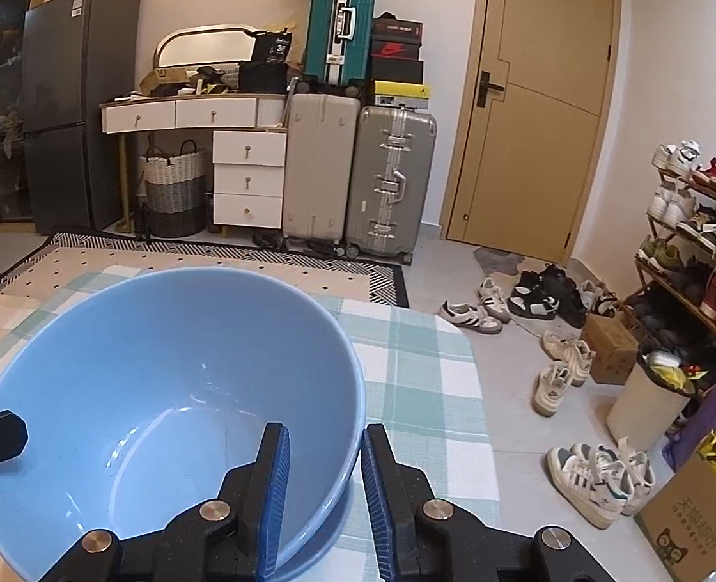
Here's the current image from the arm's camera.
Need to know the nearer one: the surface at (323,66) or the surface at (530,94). Should be the surface at (323,66).
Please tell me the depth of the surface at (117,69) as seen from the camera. The camera is 1.88 m from the surface at (117,69).
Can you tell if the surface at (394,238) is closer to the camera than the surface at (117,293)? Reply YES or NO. NO
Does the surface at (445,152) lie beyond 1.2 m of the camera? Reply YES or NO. YES
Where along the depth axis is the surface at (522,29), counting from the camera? The surface at (522,29) sits about 2.02 m away.
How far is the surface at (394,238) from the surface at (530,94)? Roughly 1.45 m.
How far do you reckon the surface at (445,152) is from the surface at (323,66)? Around 1.07 m.
